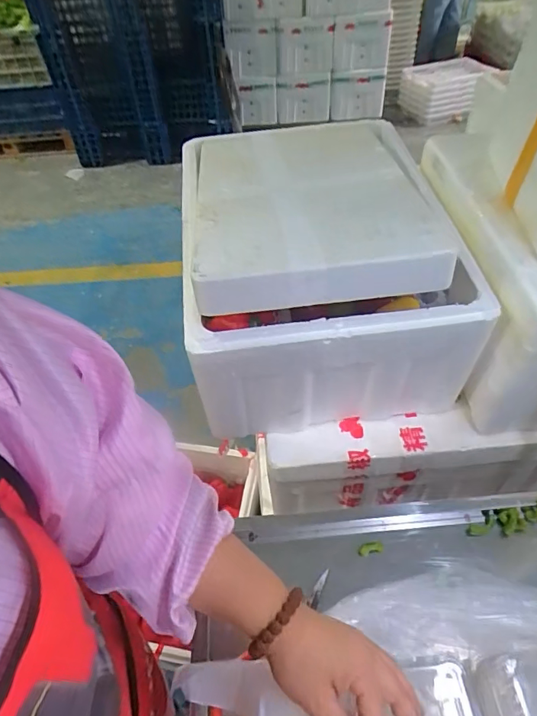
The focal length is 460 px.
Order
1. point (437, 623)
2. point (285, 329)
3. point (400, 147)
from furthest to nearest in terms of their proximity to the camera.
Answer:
point (400, 147) → point (285, 329) → point (437, 623)

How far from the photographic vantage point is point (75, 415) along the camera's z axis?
30.6cm

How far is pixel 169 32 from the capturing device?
233.2 cm

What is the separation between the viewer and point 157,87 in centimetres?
250.4

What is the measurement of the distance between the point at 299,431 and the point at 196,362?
0.897 feet

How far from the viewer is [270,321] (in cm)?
63.2

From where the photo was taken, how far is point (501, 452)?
0.793 m

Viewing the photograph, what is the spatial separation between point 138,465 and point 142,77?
269.3 centimetres

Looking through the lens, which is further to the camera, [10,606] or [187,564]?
[187,564]

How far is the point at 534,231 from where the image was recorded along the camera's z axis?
675 millimetres

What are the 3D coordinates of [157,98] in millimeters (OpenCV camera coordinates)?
(-596, -1396, 2516)

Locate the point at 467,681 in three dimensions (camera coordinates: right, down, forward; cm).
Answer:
(20.0, 32.6, 46.1)

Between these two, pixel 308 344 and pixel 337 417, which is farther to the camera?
pixel 337 417

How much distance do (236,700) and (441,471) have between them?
0.544 metres

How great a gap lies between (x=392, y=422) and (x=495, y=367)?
7.71 inches

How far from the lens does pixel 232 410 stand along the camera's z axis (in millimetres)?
719

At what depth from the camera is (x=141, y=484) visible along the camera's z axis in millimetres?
345

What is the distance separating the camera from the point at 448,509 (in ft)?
1.898

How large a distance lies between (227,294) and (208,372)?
11.4cm

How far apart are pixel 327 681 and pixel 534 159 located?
2.356ft

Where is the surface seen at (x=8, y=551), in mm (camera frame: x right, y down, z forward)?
(-121, 91, 215)

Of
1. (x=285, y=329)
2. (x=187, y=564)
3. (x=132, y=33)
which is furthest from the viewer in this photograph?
(x=132, y=33)

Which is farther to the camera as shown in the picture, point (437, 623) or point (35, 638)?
point (437, 623)
